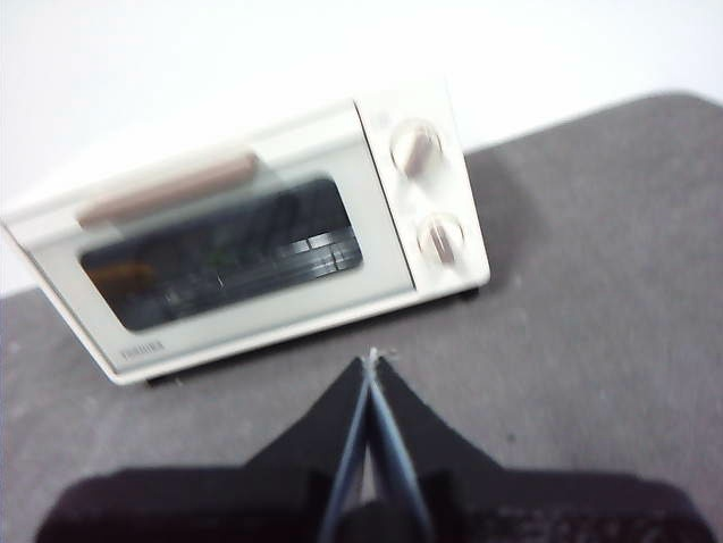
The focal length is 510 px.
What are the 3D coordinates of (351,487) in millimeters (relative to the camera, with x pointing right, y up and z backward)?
(-2, -43, -103)

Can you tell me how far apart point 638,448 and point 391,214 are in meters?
0.229

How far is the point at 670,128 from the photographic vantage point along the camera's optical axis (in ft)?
2.040

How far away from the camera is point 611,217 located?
1.644 feet

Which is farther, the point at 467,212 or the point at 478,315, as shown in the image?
the point at 478,315

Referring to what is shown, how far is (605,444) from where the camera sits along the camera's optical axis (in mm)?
302

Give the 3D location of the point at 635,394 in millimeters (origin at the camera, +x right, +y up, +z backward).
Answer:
(174, -79, -325)

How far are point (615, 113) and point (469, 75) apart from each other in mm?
214

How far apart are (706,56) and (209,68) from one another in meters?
0.680

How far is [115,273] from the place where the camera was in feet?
1.406

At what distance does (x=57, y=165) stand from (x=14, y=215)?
1.333 ft

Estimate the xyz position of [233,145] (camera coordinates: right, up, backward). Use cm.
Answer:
(-9.2, 9.0, -37.0)

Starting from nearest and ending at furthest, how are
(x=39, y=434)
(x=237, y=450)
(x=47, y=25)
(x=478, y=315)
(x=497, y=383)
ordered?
(x=497, y=383), (x=237, y=450), (x=478, y=315), (x=39, y=434), (x=47, y=25)

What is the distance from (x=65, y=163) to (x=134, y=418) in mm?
453

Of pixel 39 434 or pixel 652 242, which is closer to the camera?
pixel 652 242

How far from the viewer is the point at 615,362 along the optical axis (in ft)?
1.151

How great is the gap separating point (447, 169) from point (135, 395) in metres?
0.365

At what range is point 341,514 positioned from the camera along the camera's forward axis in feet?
0.290

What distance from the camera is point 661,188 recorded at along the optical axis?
1.697 ft

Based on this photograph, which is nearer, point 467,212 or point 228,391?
point 467,212

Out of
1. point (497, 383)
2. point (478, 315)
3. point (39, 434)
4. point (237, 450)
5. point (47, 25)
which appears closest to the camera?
point (497, 383)

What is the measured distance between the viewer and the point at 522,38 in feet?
2.241

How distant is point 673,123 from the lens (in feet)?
2.068
